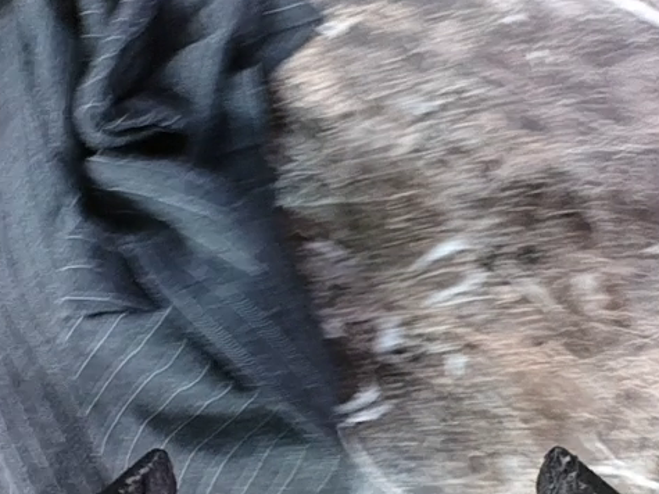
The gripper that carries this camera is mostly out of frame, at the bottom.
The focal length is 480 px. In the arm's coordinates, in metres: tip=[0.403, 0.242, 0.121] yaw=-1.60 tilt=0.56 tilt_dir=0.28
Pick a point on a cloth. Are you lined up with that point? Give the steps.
Cloth: at (128, 303)
Going straight down, the gripper lands at: (404, 378)
Error right in the picture ≈ -0.112 m
Error up in the picture ≈ 0.032 m
Picture right, in the arm's axes = (cos(yaw), sin(yaw)) = (cos(-1.60), sin(-1.60)) = (-0.029, -1.000)
Picture up, in the arm's axes = (-sin(yaw), cos(yaw)) = (1.000, -0.029)
Move = error right × picture right + error up × picture up = -0.112 × (-0.029, -1.000) + 0.032 × (1.000, -0.029) = (0.035, 0.111) m
Target = tip + move = (0.403, 0.242) + (0.035, 0.111) = (0.438, 0.353) m
Distance to move = √(0.035² + 0.111²) = 0.116 m
Lined up (within 0.02 m)? 0.116 ≥ 0.02, so no
